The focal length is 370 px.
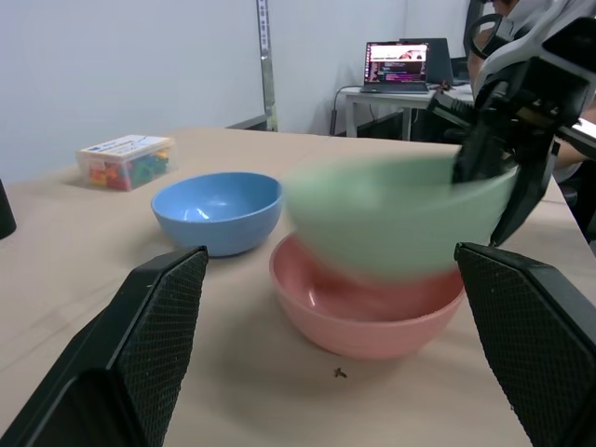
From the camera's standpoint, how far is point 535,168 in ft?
0.70

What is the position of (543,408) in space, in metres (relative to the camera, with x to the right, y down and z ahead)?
(0.045, 0.034, 0.067)

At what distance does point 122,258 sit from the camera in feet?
1.25

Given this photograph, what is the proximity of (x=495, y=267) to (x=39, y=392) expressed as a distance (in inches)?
3.51

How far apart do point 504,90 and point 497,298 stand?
18.3cm

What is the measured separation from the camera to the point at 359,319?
27.0cm

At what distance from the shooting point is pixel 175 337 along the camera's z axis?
77mm

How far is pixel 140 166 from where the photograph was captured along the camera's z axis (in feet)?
1.92

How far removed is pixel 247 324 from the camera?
27.7cm

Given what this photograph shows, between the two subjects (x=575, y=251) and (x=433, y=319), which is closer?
(x=433, y=319)

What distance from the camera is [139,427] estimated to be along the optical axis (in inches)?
2.43

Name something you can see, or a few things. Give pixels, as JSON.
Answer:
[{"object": "green bowl", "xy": [391, 219]}, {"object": "pink bowl", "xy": [372, 320]}]

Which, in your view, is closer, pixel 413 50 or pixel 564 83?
pixel 564 83

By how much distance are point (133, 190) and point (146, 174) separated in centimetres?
4.4

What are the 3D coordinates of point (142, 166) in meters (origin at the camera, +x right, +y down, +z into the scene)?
(-0.251, -0.097, 0.590)

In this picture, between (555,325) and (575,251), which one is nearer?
(555,325)

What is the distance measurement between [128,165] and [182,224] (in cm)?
27.8

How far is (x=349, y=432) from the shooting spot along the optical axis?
19.8cm
